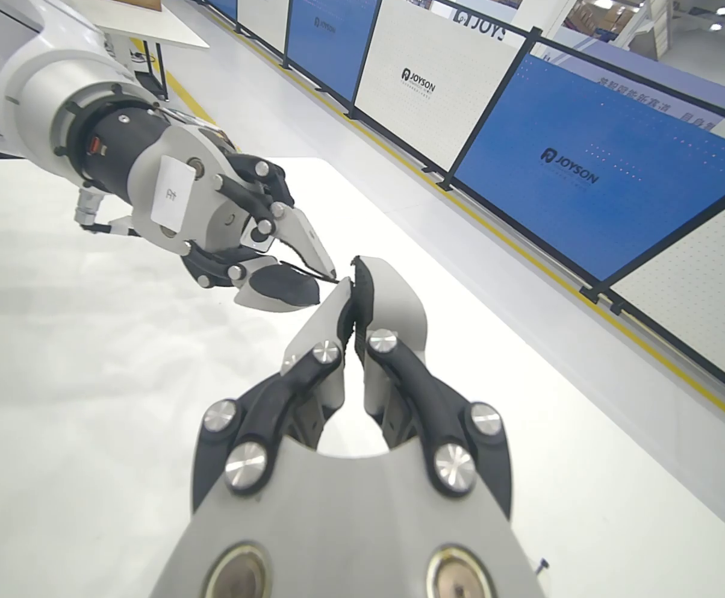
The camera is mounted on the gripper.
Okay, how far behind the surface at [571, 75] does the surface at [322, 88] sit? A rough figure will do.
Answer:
roughly 1.3 m
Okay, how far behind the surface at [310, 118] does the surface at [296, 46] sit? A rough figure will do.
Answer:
roughly 0.5 m
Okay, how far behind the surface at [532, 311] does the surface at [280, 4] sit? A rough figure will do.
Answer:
roughly 1.2 m
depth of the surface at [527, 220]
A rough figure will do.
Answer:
roughly 2.1 m
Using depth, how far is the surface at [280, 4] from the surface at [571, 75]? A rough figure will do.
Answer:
roughly 3.3 m
